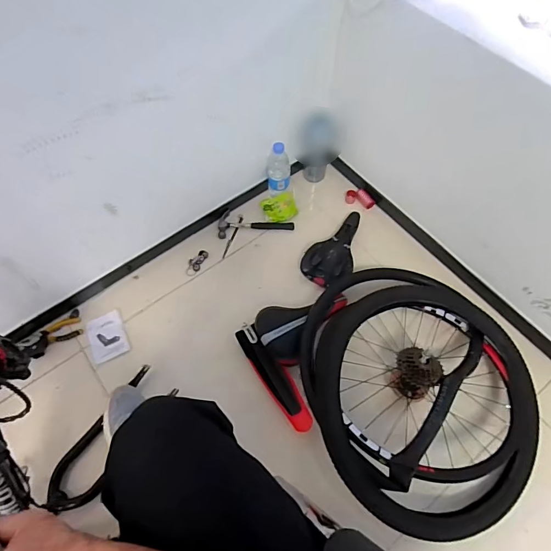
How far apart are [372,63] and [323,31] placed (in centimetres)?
16.5

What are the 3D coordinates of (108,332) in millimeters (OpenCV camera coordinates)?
(-440, 150, 1039)

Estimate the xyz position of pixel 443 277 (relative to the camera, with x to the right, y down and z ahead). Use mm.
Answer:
(484, 6, 1140)

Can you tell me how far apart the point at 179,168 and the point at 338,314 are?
53.6cm

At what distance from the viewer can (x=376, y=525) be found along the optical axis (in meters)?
0.828

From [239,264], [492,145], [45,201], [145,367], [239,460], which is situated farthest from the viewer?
[239,264]

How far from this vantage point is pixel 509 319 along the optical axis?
3.387 ft

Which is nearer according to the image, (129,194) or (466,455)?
(466,455)

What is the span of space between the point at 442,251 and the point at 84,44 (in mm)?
981

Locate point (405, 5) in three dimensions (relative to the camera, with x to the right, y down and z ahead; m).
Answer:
(0.268, -0.558, 0.816)

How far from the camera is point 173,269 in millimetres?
1129

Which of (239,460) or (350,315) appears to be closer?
(239,460)

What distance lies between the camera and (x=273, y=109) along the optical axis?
107.2 cm

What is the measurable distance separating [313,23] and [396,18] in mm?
234

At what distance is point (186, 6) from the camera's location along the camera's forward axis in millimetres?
846

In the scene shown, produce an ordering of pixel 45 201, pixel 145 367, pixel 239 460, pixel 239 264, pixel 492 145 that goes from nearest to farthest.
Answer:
pixel 239 460
pixel 45 201
pixel 492 145
pixel 145 367
pixel 239 264

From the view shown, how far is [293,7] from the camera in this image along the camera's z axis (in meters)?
0.949

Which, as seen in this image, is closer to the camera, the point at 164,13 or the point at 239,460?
the point at 239,460

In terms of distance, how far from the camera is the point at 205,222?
1.153 m

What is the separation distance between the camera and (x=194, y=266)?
1.134 metres

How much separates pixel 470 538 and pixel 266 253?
0.810 metres

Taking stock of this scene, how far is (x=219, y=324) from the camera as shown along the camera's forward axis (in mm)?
1031

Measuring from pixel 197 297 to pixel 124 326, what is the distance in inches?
8.10
